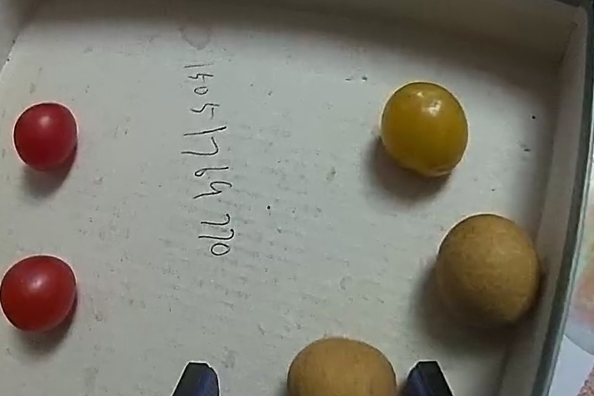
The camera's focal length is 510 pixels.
If the robot grabbed at the view's centre and missed the yellow fruit at pixel (421, 117), which way should the next attempt move, left or right?
Answer:
right
If my eyes are on the red cherry tomato at pixel (37, 290) and I'm where the camera is, should I glance right or left to spot the yellow fruit at pixel (421, 117)?
Answer:
right
Is the red cherry tomato at pixel (37, 290) neither right of the centre nor in the exact middle of the photo?
Answer:
yes
